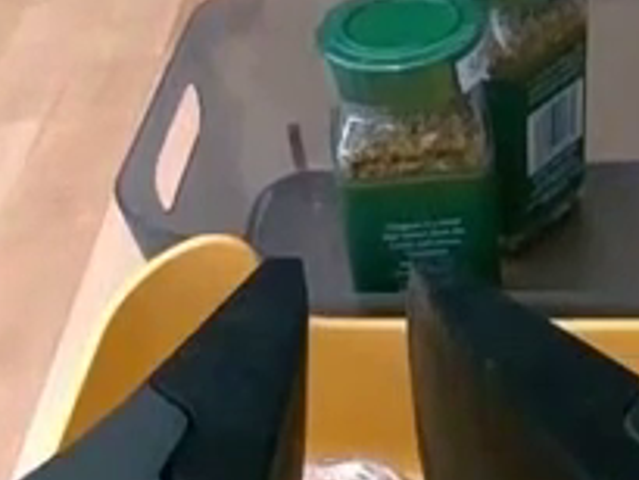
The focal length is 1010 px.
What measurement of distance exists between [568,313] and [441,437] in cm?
18.1

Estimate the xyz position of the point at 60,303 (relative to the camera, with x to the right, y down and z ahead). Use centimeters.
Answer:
(-9.5, 2.3, 36.5)

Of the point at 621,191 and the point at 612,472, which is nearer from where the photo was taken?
the point at 612,472

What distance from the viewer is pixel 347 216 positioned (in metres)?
0.285

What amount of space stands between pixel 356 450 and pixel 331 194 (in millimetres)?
132

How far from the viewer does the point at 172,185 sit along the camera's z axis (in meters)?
0.319

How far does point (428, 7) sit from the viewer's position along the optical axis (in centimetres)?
26.8

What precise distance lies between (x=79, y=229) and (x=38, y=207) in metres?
0.027

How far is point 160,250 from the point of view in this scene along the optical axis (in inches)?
10.97

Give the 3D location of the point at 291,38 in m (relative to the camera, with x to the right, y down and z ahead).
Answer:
(-0.011, -0.075, 0.369)

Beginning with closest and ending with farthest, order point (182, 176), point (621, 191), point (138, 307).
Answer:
point (138, 307) < point (182, 176) < point (621, 191)

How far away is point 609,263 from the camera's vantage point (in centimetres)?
34.9

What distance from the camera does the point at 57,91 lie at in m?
0.486

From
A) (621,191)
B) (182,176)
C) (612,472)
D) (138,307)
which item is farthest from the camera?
(621,191)

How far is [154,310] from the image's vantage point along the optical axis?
24.9cm

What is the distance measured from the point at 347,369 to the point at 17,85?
0.962 ft

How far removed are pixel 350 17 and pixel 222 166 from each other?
4.64 inches

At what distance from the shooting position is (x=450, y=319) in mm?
89

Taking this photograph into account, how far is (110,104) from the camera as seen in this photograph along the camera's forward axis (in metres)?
0.469

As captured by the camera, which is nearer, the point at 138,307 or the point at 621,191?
the point at 138,307

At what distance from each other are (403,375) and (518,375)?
0.197 m

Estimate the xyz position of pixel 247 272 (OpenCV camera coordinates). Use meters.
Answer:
(-0.019, 0.008, 0.260)

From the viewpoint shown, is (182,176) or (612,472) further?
(182,176)
